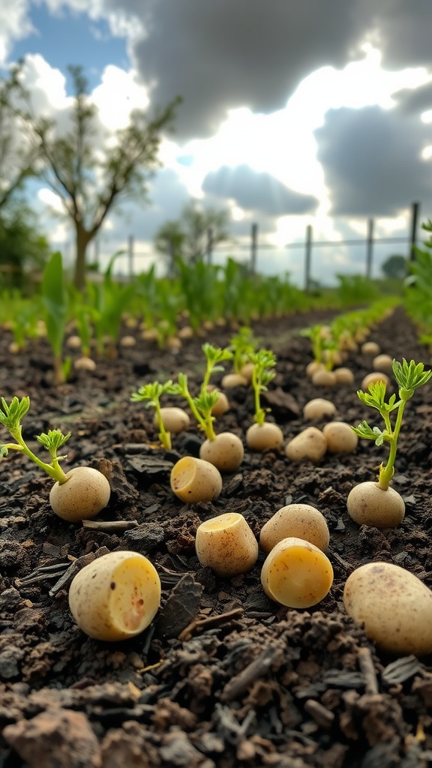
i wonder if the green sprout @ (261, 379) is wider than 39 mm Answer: no
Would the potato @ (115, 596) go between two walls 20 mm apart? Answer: no
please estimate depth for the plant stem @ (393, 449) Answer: 498 mm
